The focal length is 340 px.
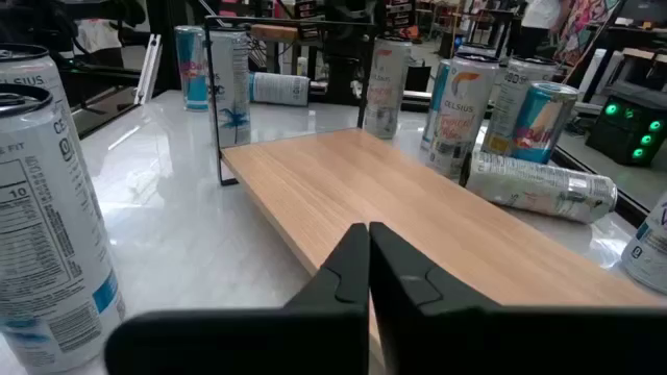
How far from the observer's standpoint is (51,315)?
177mm

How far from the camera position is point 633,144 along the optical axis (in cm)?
269.2

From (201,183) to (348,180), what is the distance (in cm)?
17.0

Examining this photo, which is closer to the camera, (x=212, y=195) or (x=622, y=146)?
(x=212, y=195)

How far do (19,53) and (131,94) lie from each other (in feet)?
1.455

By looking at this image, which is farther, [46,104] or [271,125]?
[271,125]

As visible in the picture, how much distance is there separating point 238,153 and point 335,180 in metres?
0.108

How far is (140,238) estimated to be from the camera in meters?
0.293

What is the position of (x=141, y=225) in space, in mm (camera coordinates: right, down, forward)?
(-175, 37, 307)

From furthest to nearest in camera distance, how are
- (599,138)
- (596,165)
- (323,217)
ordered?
(599,138), (596,165), (323,217)

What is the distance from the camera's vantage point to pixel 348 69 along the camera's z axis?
0.679m

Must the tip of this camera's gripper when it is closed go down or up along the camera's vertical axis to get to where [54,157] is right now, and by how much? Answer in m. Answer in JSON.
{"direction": "up", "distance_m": 0.031}

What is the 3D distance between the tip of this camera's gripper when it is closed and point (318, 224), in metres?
0.155

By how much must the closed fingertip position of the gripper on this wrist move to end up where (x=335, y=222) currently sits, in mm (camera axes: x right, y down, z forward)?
(-8, 11, 158)

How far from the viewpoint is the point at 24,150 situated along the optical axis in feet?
0.463

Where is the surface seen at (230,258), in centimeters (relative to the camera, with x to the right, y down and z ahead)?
(-8.5, 6.2, 28.3)

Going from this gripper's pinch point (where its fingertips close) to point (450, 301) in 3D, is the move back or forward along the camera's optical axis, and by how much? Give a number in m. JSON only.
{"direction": "back", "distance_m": 0.050}

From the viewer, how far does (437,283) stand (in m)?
0.066

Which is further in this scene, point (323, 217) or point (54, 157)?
point (323, 217)

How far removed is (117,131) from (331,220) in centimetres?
37.9

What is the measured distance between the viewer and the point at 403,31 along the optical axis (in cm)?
50.7

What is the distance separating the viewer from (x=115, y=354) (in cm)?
3.6

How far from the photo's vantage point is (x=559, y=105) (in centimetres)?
38.5

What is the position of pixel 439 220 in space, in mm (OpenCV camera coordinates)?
(91, 30, 284)

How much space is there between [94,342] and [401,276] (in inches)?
8.58

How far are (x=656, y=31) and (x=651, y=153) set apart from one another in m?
1.007

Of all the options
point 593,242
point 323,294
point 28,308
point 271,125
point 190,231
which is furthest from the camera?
point 271,125
